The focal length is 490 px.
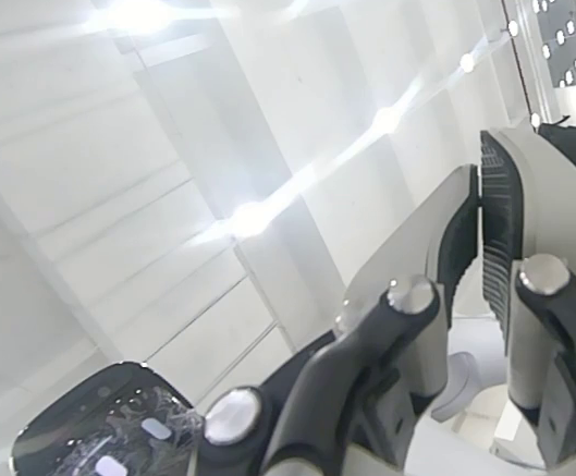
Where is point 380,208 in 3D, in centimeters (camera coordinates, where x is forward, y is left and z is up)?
(535.5, -99.1, 30.7)

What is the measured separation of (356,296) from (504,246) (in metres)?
0.04

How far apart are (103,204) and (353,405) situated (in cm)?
359.9

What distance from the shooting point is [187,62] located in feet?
13.21

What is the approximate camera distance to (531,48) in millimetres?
6410

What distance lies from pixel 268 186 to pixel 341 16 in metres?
1.90

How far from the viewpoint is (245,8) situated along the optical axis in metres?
4.05

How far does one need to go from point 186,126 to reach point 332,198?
1.42 metres

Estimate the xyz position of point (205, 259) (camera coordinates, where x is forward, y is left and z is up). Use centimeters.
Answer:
(406.8, 52.0, -12.8)

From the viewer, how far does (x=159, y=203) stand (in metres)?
3.77

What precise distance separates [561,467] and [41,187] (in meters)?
3.50

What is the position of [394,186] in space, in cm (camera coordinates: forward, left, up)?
(547.3, -117.4, 55.9)

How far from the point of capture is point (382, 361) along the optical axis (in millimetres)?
90

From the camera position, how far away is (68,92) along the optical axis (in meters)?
3.33

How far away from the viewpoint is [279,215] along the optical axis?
4476mm

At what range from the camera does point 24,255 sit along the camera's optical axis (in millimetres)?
3614

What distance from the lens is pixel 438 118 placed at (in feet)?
19.26

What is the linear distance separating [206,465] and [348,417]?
0.02 meters
